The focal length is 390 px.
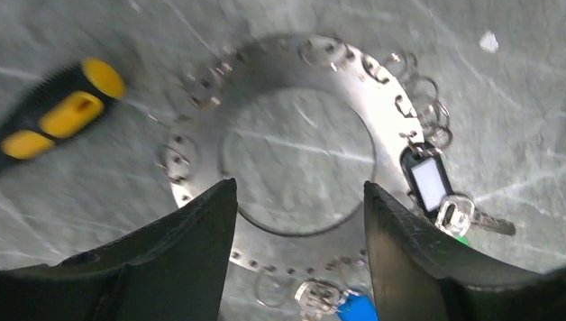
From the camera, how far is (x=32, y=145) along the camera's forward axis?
0.639ft

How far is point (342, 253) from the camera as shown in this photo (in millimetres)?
234

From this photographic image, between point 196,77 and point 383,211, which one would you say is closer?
point 383,211

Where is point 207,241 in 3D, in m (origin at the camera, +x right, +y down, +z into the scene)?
(-0.021, 0.022, 0.112)

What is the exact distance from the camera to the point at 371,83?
0.202m

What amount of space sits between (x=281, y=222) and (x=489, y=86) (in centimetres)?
13.8

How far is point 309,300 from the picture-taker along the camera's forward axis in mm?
244

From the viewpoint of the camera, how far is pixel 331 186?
0.221 meters

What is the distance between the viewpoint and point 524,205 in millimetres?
220

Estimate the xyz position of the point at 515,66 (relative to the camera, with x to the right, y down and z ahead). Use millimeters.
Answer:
(125, -50, 196)

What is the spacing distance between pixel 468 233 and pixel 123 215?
0.202m

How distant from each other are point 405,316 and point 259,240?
159 millimetres

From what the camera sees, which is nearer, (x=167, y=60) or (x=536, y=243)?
(x=167, y=60)

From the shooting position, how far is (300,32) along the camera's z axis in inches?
7.71

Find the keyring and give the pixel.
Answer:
(295,68)

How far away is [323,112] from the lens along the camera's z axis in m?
0.208

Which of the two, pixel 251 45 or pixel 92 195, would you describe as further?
pixel 92 195

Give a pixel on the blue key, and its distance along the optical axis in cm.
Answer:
(358, 320), 24.0 cm

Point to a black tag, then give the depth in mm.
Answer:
(429, 180), 215 mm

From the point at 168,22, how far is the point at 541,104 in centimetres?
20.4
